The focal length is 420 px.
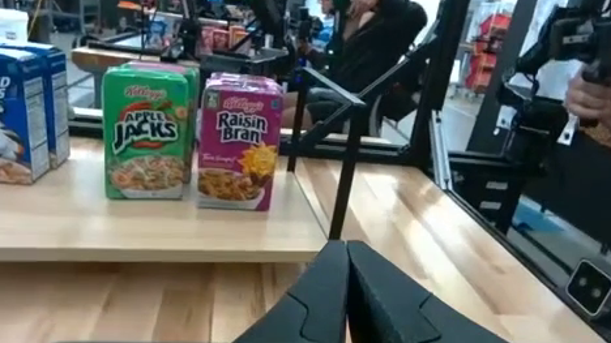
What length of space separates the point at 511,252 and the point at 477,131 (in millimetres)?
3445

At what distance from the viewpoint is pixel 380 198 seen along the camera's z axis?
63.6cm

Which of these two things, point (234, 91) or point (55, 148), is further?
point (55, 148)

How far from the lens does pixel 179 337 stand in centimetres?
31.7

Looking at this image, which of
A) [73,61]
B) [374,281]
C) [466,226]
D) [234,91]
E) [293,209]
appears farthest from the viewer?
[73,61]

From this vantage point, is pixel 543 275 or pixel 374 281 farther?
pixel 543 275

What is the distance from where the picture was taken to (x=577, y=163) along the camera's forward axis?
2.764 meters

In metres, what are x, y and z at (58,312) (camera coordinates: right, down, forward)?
(-0.192, 0.109, 0.323)

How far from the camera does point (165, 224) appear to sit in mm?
387

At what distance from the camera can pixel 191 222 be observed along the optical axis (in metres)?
0.397

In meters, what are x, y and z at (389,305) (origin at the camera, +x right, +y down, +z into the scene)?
(0.014, 0.022, 0.069)

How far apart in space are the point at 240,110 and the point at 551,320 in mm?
363

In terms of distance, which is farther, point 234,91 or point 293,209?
point 293,209

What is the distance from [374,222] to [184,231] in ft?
0.869

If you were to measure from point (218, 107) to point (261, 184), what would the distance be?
8.7cm

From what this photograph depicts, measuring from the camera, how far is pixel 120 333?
31.3 cm

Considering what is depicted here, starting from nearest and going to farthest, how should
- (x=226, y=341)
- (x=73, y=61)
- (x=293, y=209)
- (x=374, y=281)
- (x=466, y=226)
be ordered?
(x=374, y=281) < (x=226, y=341) < (x=293, y=209) < (x=466, y=226) < (x=73, y=61)

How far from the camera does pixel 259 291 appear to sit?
384mm

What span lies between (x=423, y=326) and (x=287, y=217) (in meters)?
0.378

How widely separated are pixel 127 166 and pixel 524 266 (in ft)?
1.518

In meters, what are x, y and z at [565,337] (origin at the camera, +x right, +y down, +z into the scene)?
(0.243, 0.154, 0.381)

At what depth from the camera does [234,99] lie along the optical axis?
1.288 feet

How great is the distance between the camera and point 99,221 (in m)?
0.376
